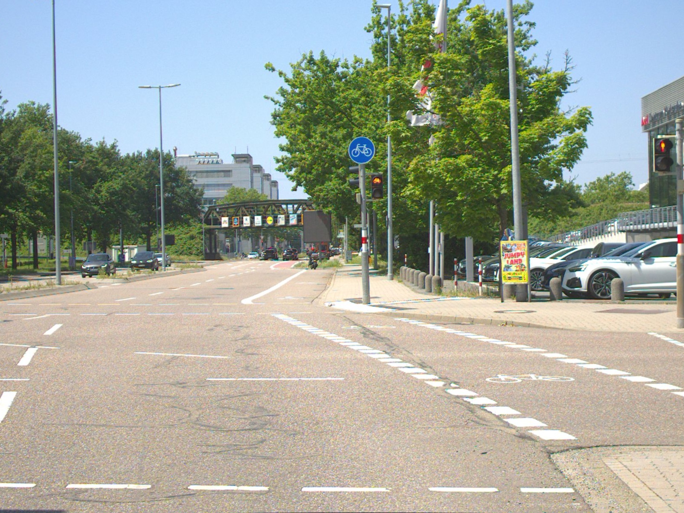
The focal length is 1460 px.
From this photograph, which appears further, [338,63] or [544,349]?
[338,63]

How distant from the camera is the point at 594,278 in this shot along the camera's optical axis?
32334mm

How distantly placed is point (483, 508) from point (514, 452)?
2.00 meters

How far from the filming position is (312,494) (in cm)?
848

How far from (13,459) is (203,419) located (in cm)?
243

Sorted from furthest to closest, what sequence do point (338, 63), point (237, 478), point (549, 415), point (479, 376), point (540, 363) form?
1. point (338, 63)
2. point (540, 363)
3. point (479, 376)
4. point (549, 415)
5. point (237, 478)

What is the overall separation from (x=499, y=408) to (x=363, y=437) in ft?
6.60

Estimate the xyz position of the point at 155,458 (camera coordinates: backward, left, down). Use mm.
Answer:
(-9805, 1244, 1341)

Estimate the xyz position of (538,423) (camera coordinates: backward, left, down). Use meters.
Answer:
(-11.52, -1.54, 1.31)

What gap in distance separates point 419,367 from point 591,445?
5.94m

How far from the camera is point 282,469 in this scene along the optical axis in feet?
30.6

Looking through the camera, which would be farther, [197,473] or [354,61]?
[354,61]

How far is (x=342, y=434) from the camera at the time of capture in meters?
11.0

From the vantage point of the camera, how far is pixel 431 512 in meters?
7.96

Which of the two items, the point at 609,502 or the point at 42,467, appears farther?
the point at 42,467

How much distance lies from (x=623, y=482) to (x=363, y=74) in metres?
57.5

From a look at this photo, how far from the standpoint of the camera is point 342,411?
12.3 metres

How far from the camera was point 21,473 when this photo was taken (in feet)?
29.9

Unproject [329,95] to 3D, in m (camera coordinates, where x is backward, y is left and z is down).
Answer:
(-66.76, 0.58, -7.28)

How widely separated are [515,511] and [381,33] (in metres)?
58.8

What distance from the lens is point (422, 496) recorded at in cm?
841

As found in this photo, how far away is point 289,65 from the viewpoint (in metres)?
67.0

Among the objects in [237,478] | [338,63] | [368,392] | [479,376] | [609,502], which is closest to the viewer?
[609,502]
